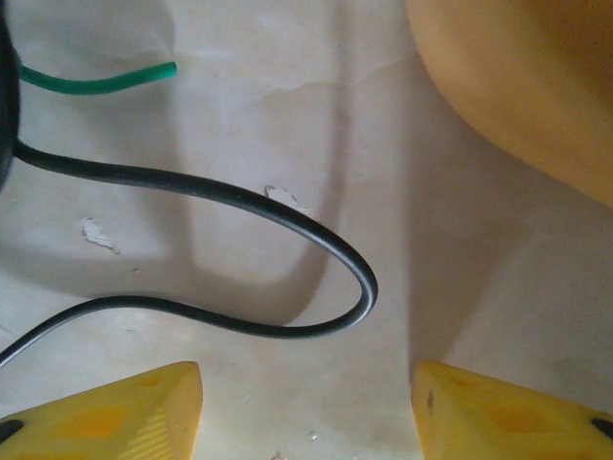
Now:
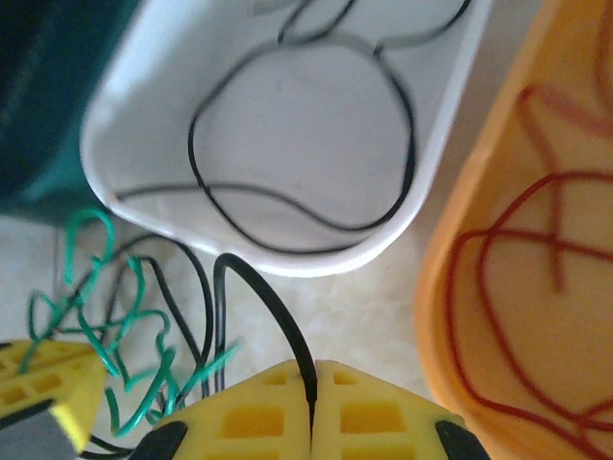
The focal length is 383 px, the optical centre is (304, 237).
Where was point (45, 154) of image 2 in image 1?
out of view
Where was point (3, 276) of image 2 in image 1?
out of view
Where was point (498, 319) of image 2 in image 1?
out of view
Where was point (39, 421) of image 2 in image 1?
out of view
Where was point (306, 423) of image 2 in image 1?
on the gripper
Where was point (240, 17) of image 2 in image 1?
out of view
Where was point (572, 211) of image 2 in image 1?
out of view
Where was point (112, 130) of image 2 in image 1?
out of view
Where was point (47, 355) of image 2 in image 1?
out of view
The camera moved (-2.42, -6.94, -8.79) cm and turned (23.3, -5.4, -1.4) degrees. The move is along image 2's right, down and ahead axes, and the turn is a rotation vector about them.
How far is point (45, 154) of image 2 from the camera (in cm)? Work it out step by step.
Match in image 1: out of view, so can't triangulate
Depth by eye ≈ 26.9 cm
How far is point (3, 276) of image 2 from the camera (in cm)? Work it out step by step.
Match in image 1: out of view, so can't triangulate
Depth by eye ≈ 25.3 cm
